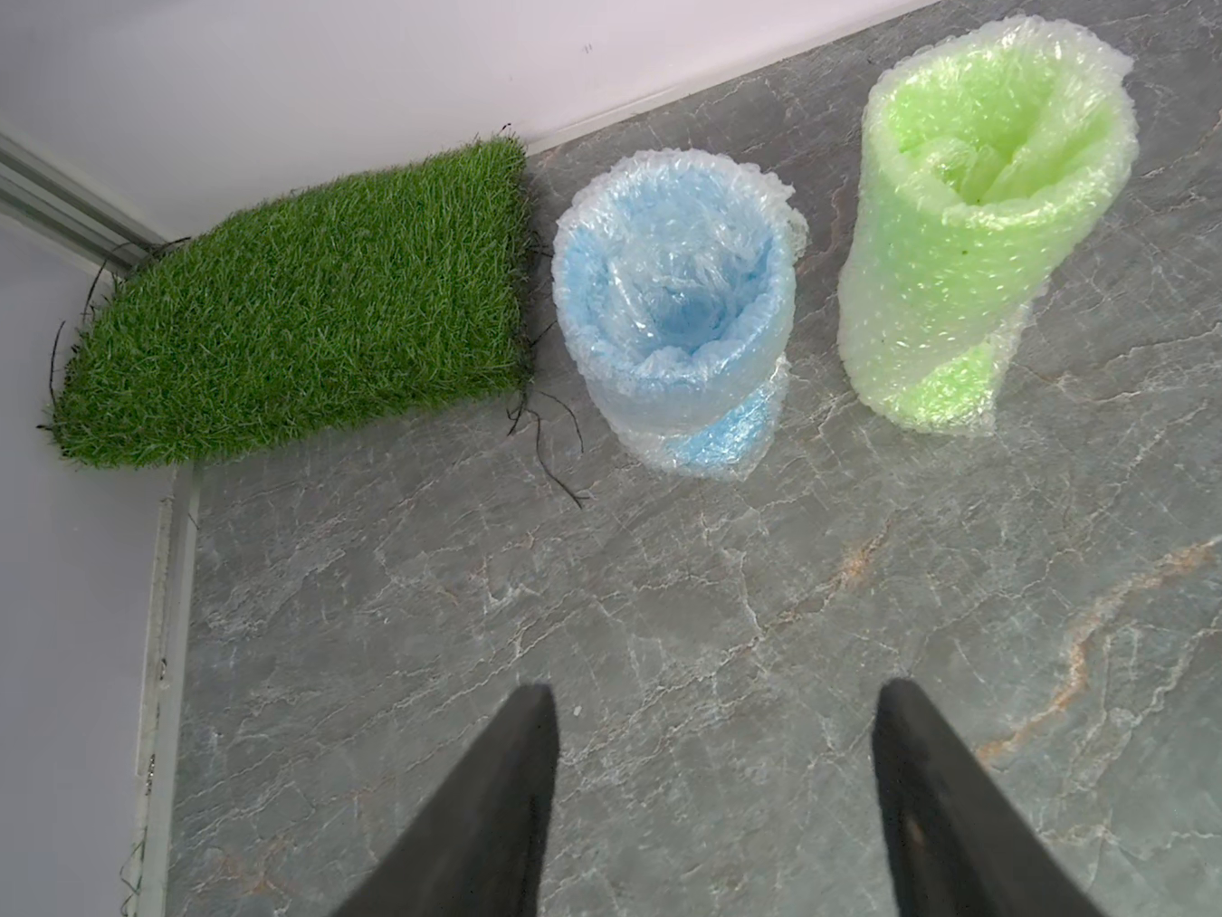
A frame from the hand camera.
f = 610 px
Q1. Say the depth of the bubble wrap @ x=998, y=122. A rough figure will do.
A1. ~10in

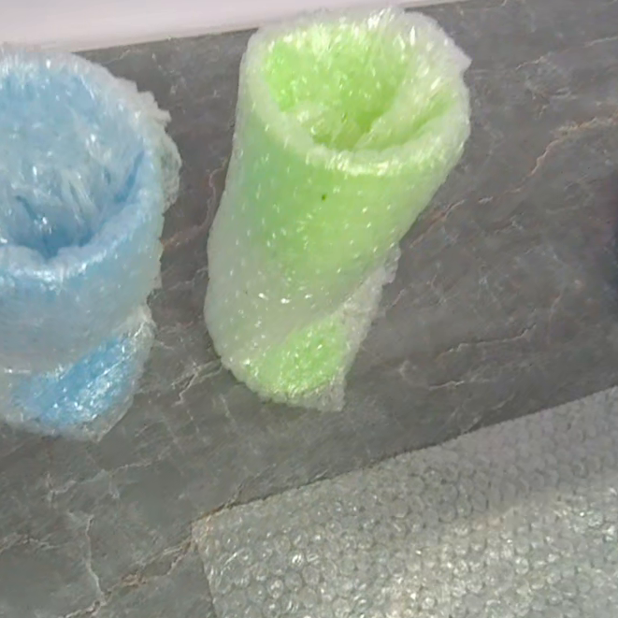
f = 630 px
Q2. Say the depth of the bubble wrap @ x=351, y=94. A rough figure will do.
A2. ~11in

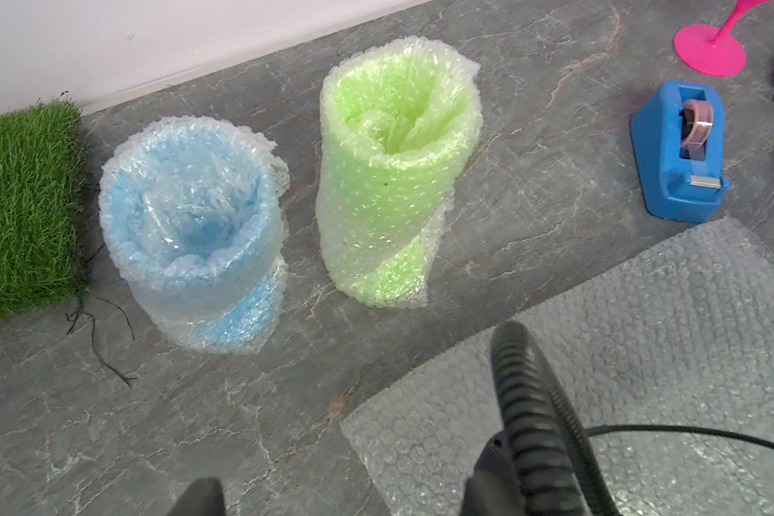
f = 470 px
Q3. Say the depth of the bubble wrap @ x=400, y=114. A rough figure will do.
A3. ~12in

